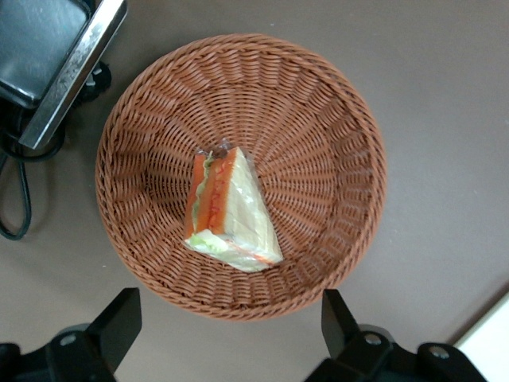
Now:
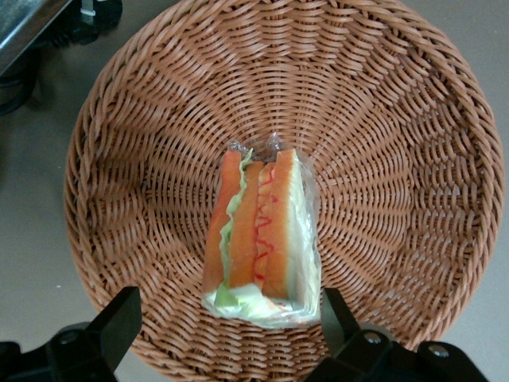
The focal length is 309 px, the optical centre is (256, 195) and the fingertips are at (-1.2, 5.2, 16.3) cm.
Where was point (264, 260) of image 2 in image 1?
[214, 217]
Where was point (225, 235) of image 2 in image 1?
[195, 207]
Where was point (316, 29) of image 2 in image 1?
[238, 64]
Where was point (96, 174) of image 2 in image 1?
[115, 185]
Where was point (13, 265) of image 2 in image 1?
[72, 256]
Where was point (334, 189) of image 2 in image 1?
[274, 168]
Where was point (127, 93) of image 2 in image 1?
[124, 131]
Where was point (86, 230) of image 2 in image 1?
[115, 221]
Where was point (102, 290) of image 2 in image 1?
[132, 257]
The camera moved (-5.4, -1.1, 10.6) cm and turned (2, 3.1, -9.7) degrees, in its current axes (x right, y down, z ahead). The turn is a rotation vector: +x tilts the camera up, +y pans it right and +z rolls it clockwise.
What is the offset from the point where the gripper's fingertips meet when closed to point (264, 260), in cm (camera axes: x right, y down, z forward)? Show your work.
Match in image 1: (214, 217)
Lens distortion: small
Corrected for the turn = (214, 217) rotated by (-2, -3.1, 9.7) degrees = (193, 219)
Parallax in x = 193 - 264 = -71 px
Pixels from centre = 193 - 256 = -63 px
Depth = (focal length * move right - pixels from centre * move ahead) / parallax = (309 * (-5.4) - (-63) * 10.6) / (-71) = (-1668.6 - (-667.8)) / (-71) = -1000.8 / (-71) = 14.1 cm
Right of the camera = (x - centre x) * depth / focal length = (264 - 256) * 14.1 / 309 = 0.4 cm
Down from the camera = (y - centre y) * depth / focal length = (260 - 195) * 14.1 / 309 = 3.0 cm
Offset = (right, down, depth) - fingertips = (0.4, 3.0, 14.1) - (-1.2, 5.2, 16.3) = (1.6, -2.2, -2.2) cm
Between the fingers? no
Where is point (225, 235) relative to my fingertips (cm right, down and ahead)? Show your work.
Match in image 1: (195, 207)
Lens distortion: small
Corrected for the turn = (195, 207) rotated by (-2, -3.1, 9.7) degrees = (175, 206)
Parallax in x = 175 - 225 = -50 px
Pixels from centre = 175 - 256 = -81 px
Depth = (focal length * move right - pixels from centre * move ahead) / parallax = (309 * (-5.4) - (-81) * 10.6) / (-50) = (-1668.6 - (-858.6)) / (-50) = -810 / (-50) = 16.2 cm
Right of the camera = (x - centre x) * depth / focal length = (225 - 256) * 16.2 / 309 = -1.6 cm
Down from the camera = (y - centre y) * depth / focal length = (235 - 195) * 16.2 / 309 = 2.1 cm
Offset = (right, down, depth) - fingertips = (-1.6, 2.1, 16.2) - (-1.2, 5.2, 16.3) = (-0.4, -3.1, -0.1) cm
Between the fingers? no
